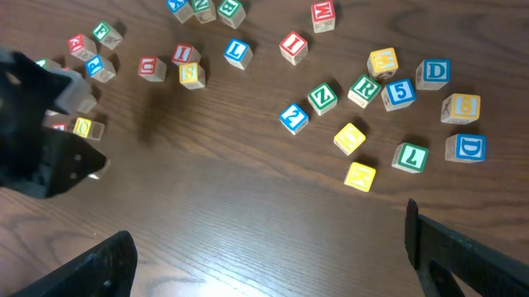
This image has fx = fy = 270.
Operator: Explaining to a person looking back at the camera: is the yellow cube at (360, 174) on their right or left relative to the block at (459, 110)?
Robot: Right.
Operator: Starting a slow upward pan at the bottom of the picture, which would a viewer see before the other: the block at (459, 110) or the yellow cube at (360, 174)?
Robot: The yellow cube.
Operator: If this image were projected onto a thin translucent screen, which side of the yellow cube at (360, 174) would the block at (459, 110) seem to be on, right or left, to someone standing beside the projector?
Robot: Right.
